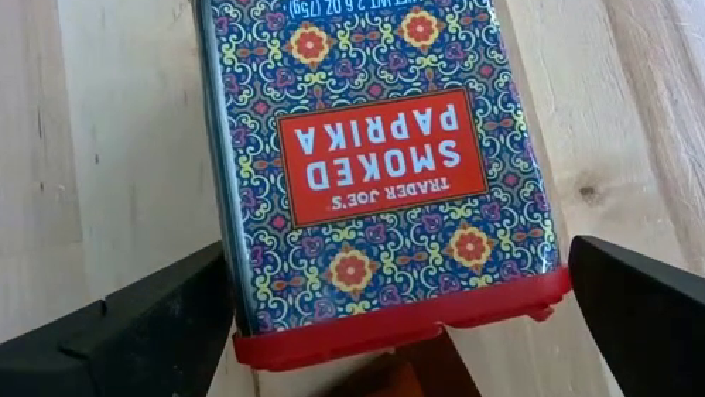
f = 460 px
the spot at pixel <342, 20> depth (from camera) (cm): 8.5
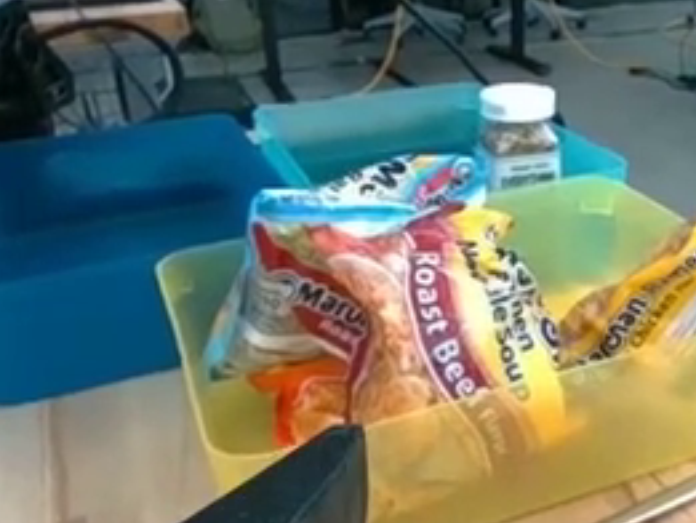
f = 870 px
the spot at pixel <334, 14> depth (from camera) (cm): 525.1
